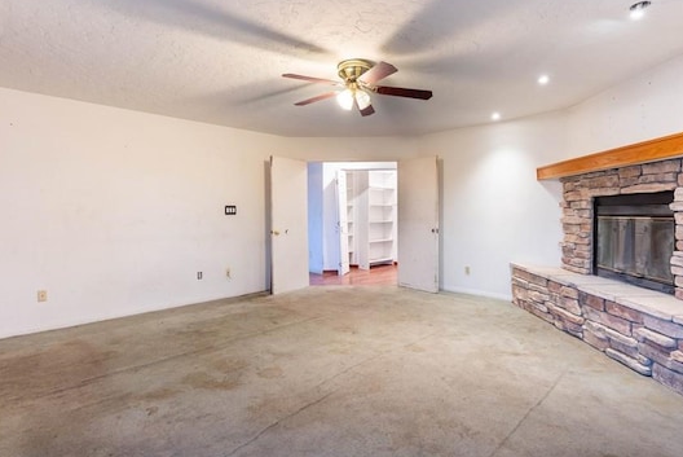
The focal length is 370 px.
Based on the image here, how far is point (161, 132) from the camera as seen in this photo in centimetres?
437

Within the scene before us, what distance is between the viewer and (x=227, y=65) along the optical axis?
2.85 m

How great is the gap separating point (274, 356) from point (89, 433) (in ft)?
4.08

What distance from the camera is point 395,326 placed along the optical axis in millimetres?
3646

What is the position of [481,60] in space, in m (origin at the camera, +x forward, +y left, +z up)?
(2.71, -1.07, 1.28)

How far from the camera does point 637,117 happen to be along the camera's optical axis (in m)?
3.02

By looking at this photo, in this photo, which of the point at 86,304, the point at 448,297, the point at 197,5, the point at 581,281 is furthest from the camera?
the point at 448,297

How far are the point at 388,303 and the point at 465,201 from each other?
1.76 m

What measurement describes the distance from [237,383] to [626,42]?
3529mm

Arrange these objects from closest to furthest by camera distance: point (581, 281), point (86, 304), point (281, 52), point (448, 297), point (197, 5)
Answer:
point (197, 5) < point (281, 52) < point (581, 281) < point (86, 304) < point (448, 297)

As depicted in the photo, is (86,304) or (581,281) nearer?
(581,281)

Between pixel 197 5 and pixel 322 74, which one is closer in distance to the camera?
pixel 197 5

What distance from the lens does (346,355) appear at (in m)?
2.94

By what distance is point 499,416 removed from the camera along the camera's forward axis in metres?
2.07

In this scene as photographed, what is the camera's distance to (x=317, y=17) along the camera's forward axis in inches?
83.6

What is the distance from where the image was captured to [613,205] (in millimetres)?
3358

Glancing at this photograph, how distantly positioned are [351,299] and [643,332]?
303 cm

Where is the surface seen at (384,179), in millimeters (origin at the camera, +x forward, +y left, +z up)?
(8008, -967, 1092)

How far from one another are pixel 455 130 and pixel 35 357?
16.7 ft

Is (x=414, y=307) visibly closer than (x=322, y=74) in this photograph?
No

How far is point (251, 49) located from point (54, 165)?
255 cm

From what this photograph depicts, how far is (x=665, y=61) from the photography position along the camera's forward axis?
2.71 metres

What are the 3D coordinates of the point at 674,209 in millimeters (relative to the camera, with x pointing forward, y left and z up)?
(2556, -2392, 141)
